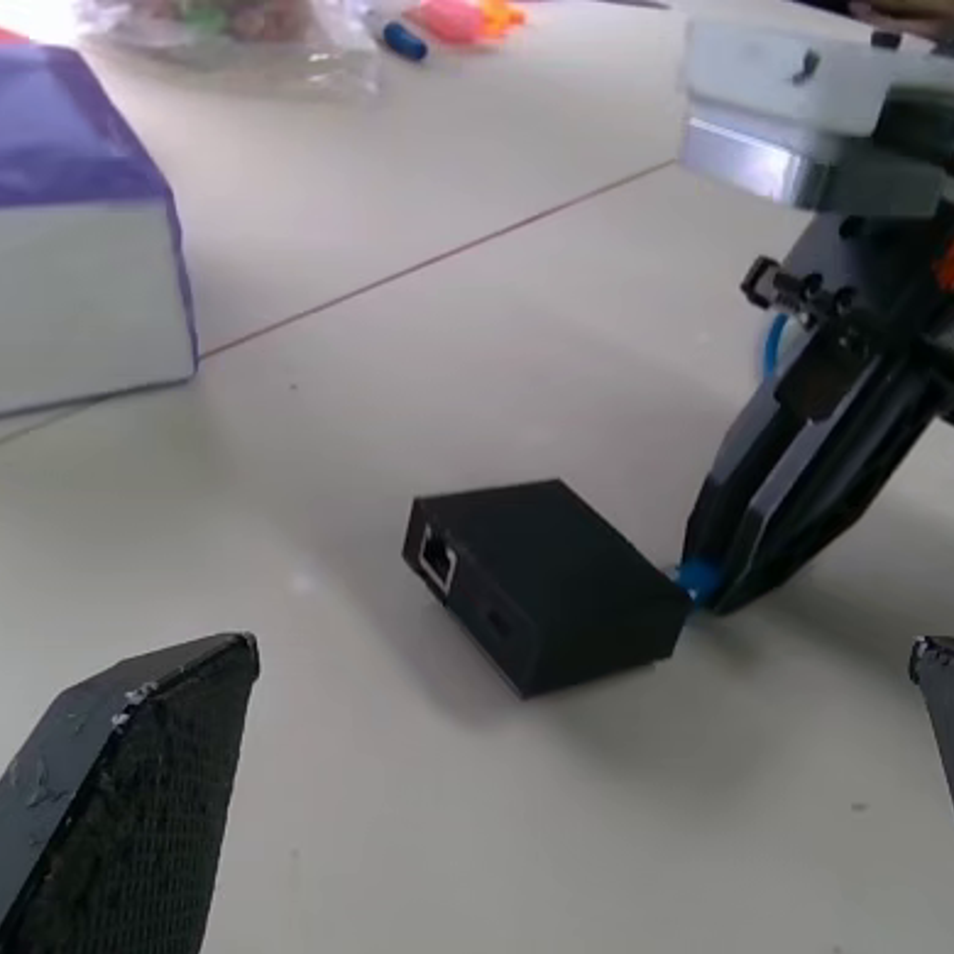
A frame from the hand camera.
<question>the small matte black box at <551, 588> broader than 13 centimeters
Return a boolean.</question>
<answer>False</answer>
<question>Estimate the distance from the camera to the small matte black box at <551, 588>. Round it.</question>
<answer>Looks like 20 centimeters.</answer>
